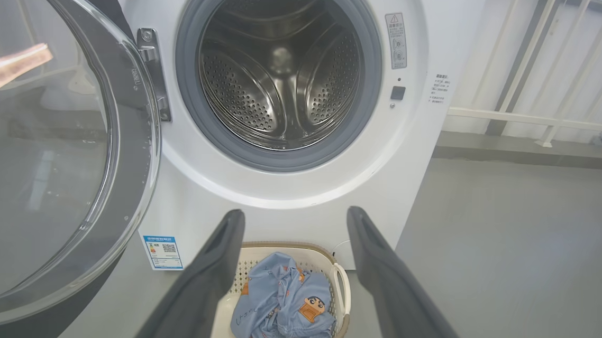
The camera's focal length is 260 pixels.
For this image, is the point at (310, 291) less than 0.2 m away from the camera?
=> no
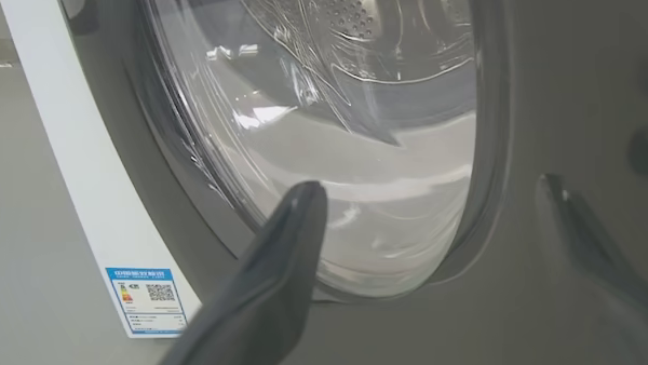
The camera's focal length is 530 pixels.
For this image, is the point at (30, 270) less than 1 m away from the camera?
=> yes
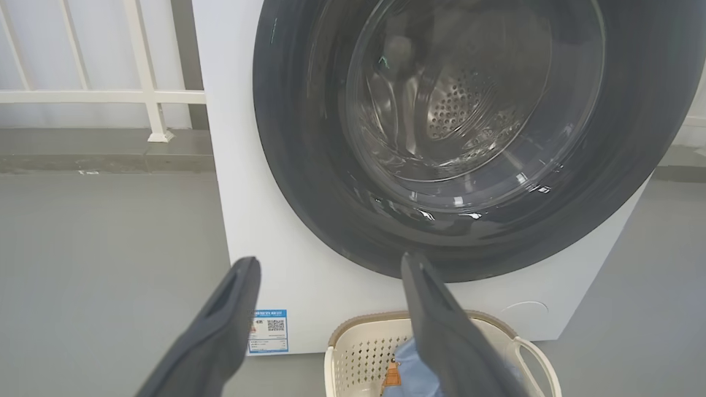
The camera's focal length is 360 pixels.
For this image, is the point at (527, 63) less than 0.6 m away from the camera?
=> yes
